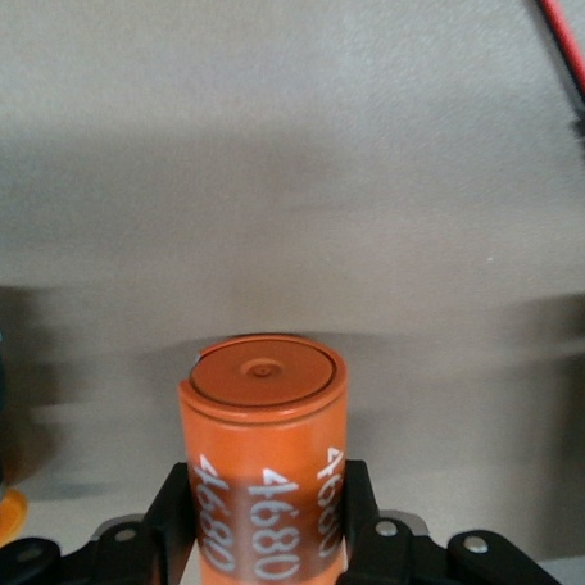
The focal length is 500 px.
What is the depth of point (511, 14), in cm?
12.7
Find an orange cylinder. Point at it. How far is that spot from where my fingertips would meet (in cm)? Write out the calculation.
Where the fingertips would meet: pixel (270, 488), depth: about 16.4 cm
Orange cylinder: pixel (262, 397), depth: about 11.7 cm
Forward = object depth - fingertip depth = 11.7 - 16.4 = -4.7 cm
Right of the fingertips: about 0.1 cm
Down from the fingertips: about -4.0 cm
Total distance = sqrt(forward^2 + right^2 + down^2) = sqrt((-4.7)^2 + 0.1^2 + (-4.0)^2) = 6.2 cm
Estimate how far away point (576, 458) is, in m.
0.182
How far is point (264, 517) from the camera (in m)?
0.119
